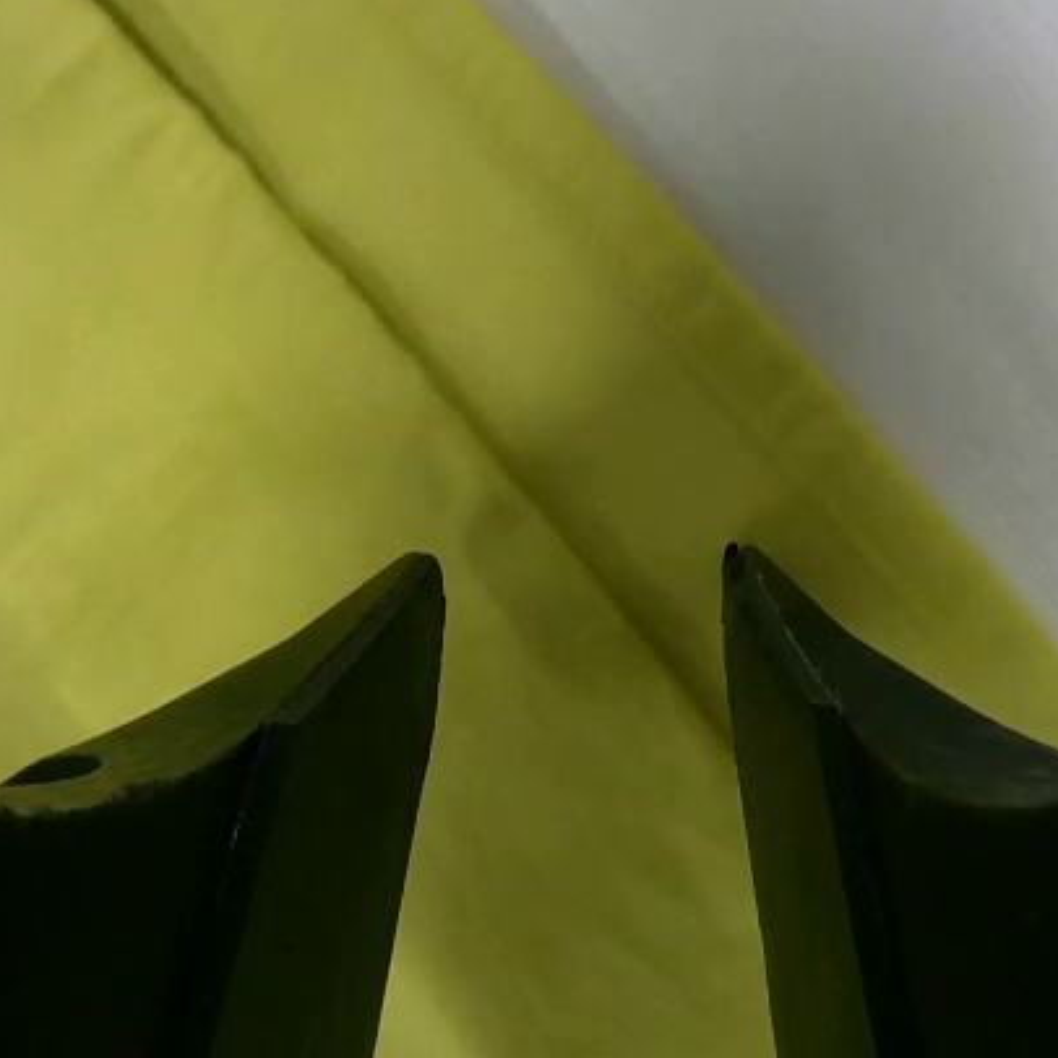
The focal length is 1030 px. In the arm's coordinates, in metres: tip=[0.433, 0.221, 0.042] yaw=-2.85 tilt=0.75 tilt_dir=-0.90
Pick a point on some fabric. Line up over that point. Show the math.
Fabric: pixel (214, 282)
Going straight down, the gripper lands at: (603, 555)
Gap right in the picture ≈ -0.067 m
Gap up in the picture ≈ 0.042 m
Picture right, in the arm's axes = (cos(yaw), sin(yaw)) = (cos(-2.85), sin(-2.85)) = (-0.958, -0.287)
Picture up, in the arm's axes = (-sin(yaw), cos(yaw)) = (0.287, -0.958)
Move = gap right · picture right + gap up · picture up = -0.067 · (-0.958, -0.287) + 0.042 · (0.287, -0.958) = (0.076, -0.021) m
Goal = tip + move = (0.433, 0.221) + (0.076, -0.021) = (0.509, 0.200) m
Length of the move = √(0.076² + (-0.021)²) = 0.079 m
Lined up already (within 0.02 m)? 0.079 ≥ 0.02, so no
